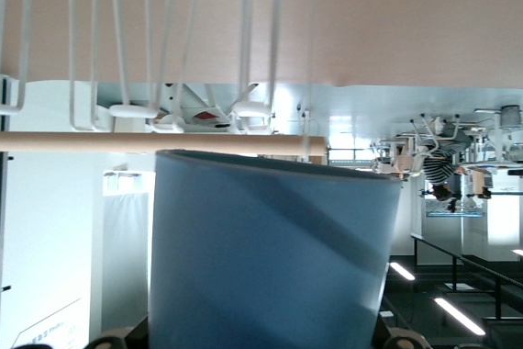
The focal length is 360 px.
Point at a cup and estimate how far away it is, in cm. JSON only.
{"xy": [271, 271], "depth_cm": 8.2}
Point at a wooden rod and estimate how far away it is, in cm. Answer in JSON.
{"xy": [152, 142], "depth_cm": 23.8}
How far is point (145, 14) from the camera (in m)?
0.404
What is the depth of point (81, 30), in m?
0.451
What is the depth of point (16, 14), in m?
0.406
